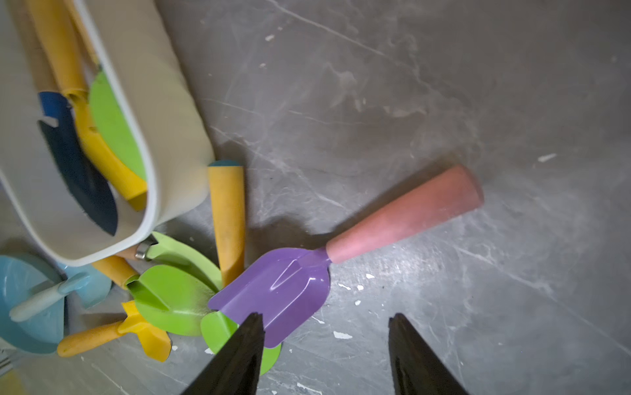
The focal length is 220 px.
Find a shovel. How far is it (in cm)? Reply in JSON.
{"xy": [281, 288], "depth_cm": 17.7}
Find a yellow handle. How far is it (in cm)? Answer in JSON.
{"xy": [224, 170], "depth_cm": 16.4}
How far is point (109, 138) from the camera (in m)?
0.172
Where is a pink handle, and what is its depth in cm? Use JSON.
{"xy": [450, 195], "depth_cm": 12.4}
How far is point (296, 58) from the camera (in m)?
0.156
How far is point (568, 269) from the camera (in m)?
0.135
